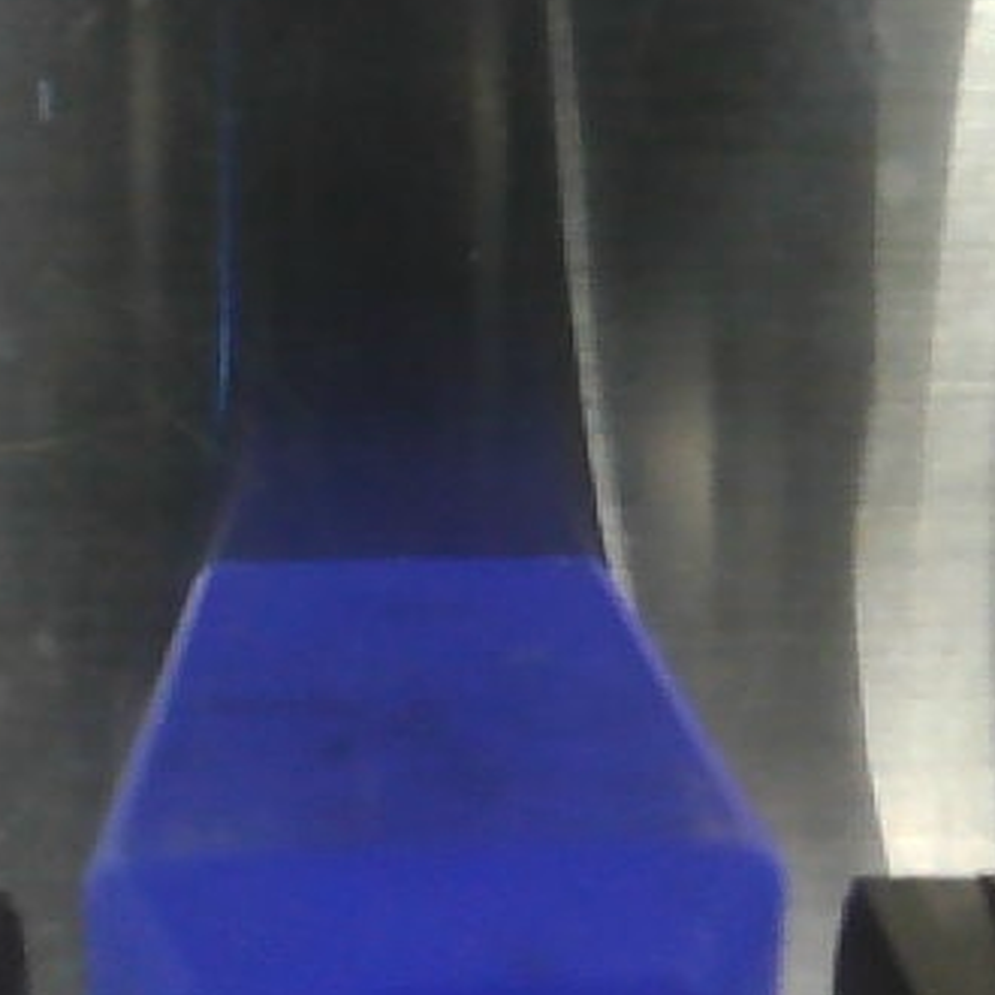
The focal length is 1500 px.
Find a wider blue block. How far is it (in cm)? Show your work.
Position in the image: (438, 884)
Edge pixels: (94, 954), (776, 954)
Span in pixels = 776 - 94 = 682 px
Physical span: about 4.4 cm
Distance = focal length * physical span / span in pixels = 1500 * 4.4 / 682 = 9.7 cm
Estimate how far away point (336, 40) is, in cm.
15.1
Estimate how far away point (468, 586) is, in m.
0.16
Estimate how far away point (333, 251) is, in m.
0.16
